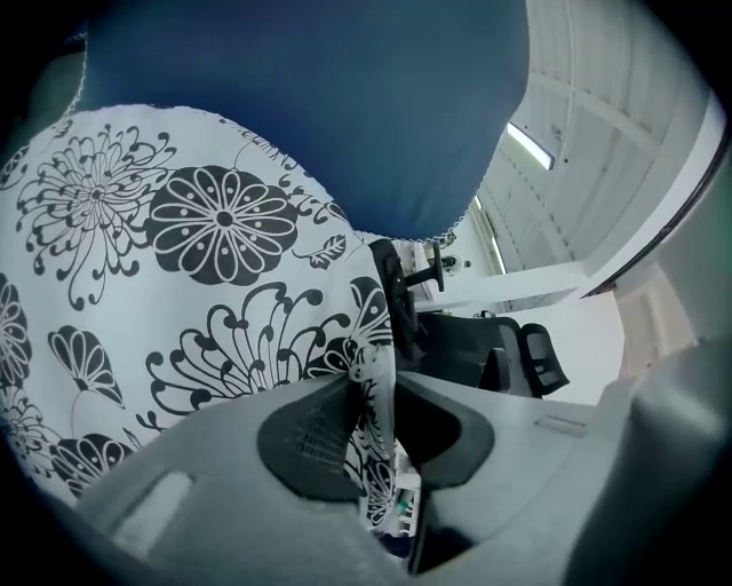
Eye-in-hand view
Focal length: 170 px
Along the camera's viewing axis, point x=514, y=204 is 2798 millimetres out.
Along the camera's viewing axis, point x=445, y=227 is 202 millimetres out.
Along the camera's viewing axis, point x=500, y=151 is 2498 millimetres out.
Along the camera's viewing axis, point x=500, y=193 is 3253 millimetres out.
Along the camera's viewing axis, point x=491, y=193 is 3725 millimetres out.
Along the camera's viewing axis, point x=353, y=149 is 134 millimetres out.
